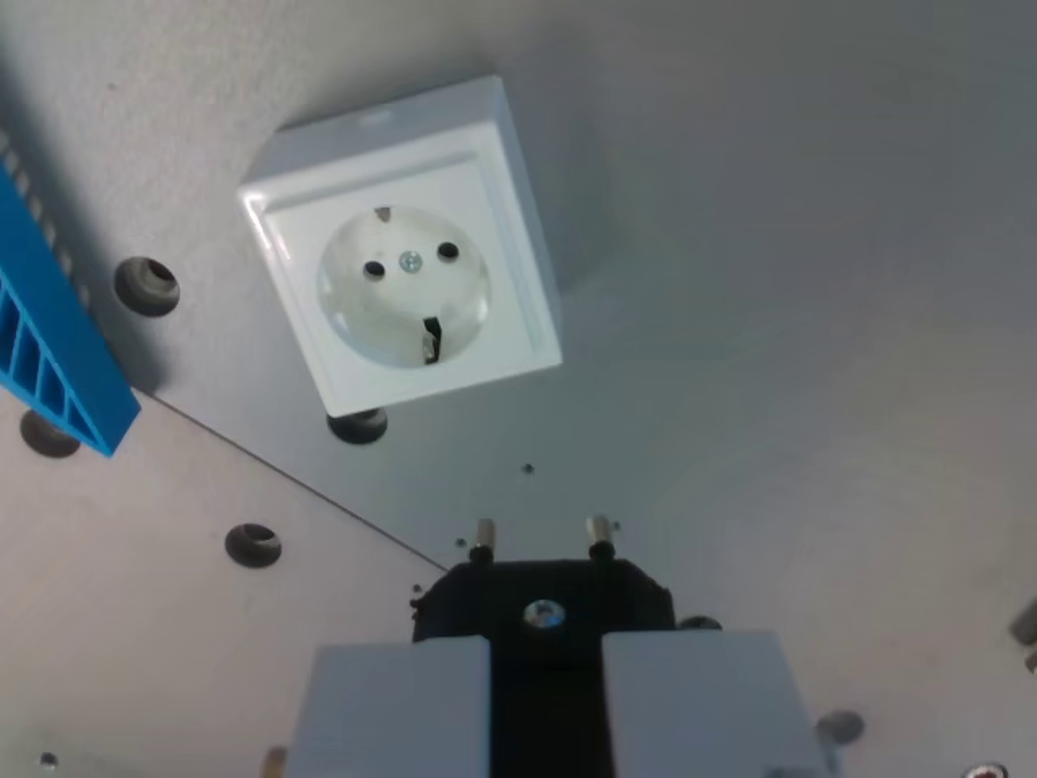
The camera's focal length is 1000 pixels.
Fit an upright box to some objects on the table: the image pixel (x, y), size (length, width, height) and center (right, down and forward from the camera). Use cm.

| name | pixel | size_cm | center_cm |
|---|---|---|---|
| white power socket | [402, 245] | [6.1, 6.0, 5.0] | [-2.5, -3.7, 24.8] |

